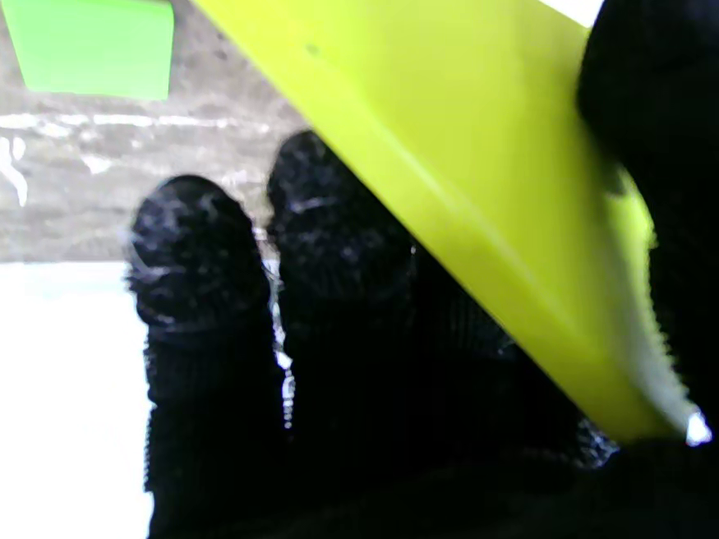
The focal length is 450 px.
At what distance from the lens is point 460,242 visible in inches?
2.48

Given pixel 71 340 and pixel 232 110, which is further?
pixel 71 340

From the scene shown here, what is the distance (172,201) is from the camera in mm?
83

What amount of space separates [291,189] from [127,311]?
35.3 cm

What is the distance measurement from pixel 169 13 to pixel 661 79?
0.186 m

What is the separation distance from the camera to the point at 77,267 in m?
0.371

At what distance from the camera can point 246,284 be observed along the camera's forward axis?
3.55 inches

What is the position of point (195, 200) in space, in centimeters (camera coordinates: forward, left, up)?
(8.3, 2.8, 1.2)

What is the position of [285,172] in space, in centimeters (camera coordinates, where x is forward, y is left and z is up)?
(7.7, 1.2, 1.6)

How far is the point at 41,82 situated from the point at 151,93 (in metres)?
0.042

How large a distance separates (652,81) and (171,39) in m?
0.194

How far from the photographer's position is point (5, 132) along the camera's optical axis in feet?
0.780

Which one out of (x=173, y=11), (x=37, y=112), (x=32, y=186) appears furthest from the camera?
(x=32, y=186)

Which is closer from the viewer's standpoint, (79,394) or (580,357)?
(580,357)

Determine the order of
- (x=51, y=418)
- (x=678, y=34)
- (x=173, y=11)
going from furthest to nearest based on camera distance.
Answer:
(x=51, y=418)
(x=173, y=11)
(x=678, y=34)

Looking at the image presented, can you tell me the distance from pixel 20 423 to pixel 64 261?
11.4 cm

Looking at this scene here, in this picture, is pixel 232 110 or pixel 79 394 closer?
pixel 232 110

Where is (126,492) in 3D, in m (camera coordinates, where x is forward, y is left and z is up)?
(0.341, 0.160, -0.156)

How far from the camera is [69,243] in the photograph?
14.12 inches

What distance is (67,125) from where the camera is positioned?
239 mm

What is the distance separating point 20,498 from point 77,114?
241 mm

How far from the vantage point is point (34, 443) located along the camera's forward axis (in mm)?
323

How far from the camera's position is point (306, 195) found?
0.076 meters
